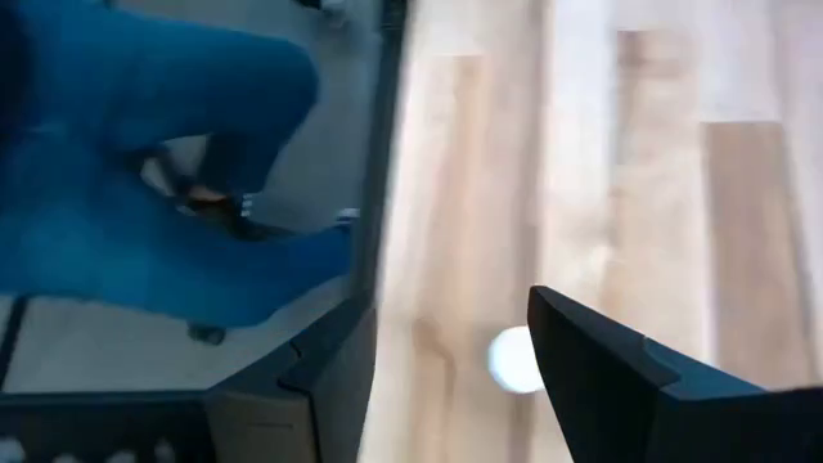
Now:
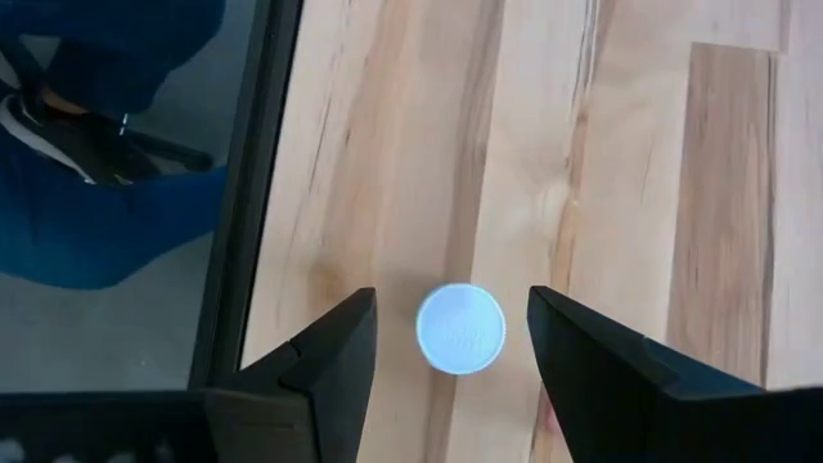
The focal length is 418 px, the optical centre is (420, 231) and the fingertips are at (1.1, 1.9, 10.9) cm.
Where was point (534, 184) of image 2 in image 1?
[580, 248]
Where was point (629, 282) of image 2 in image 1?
[673, 322]
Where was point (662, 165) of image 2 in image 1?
[690, 224]
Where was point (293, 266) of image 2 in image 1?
[399, 324]
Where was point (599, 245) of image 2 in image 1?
[643, 293]
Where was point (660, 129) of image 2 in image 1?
[683, 196]
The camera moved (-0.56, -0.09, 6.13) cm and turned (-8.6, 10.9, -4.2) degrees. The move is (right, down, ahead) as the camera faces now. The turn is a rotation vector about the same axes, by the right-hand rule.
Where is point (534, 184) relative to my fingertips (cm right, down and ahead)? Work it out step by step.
In image 1: (580, 248)
Lens distortion: small
Without the rotation = (580, 248) rotated by (8.6, -10.9, 4.2) degrees = (495, 194)
Disparity in x = 495 - 534 = -39 px
Pixels from centre = 495 - 420 = 75 px
Depth = (focal length · move right - pixels from centre · move ahead) / disparity = (418 · (-0.56) - 75 · 6.13) / (-39) = (-234.08 - 459.75) / (-39) = -693.83 / (-39) = 17.8 cm
Right of the camera = (x - centre x) · depth / focal length = (534 - 420) · 17.8 / 418 = 4.9 cm
Down from the camera = (y - centre y) · depth / focal length = (184 - 231) · 17.8 / 418 = -2.0 cm
Offset = (right, down, depth) - fingertips = (4.9, -2.0, 17.8) - (1.1, 1.9, 10.9) = (3.8, -3.9, 6.9) cm
Between the fingers? no
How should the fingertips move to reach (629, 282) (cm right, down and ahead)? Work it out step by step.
In image 1: (673, 322)
Lens distortion: small
Without the rotation = (673, 322) rotated by (8.6, -10.9, 4.2) degrees = (566, 266)
Disparity in x = 566 - 629 = -63 px
Pixels from centre = 566 - 420 = 146 px
Depth = (focal length · move right - pixels from centre · move ahead) / disparity = (418 · (-0.56) - 146 · 6.13) / (-63) = (-234.08 - 894.98) / (-63) = -1129.06 / (-63) = 17.9 cm
Right of the camera = (x - centre x) · depth / focal length = (629 - 420) · 17.9 / 418 = 8.9 cm
Down from the camera = (y - centre y) · depth / focal length = (282 - 231) · 17.9 / 418 = 2.2 cm
Offset = (right, down, depth) - fingertips = (8.9, 2.2, 17.9) - (1.1, 1.9, 10.9) = (7.8, 0.3, 7.0) cm
Between the fingers? no
